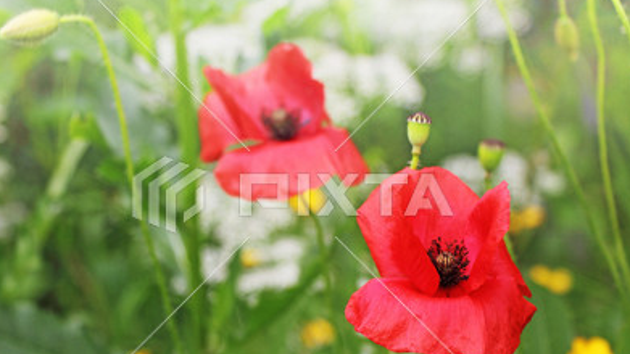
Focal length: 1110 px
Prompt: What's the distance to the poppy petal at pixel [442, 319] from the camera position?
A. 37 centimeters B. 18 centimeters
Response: A.

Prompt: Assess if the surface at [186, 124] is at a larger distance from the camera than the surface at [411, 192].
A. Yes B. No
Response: A.

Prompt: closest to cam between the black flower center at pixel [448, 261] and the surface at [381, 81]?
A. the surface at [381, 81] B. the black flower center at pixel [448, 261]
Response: B.

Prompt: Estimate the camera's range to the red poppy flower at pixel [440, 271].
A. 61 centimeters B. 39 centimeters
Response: B.

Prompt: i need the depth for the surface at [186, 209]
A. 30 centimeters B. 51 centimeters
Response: B.

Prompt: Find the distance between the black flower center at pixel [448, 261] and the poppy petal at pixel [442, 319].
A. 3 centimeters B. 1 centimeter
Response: A.

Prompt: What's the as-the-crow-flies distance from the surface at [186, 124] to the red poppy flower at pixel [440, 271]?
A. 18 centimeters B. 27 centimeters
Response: A.

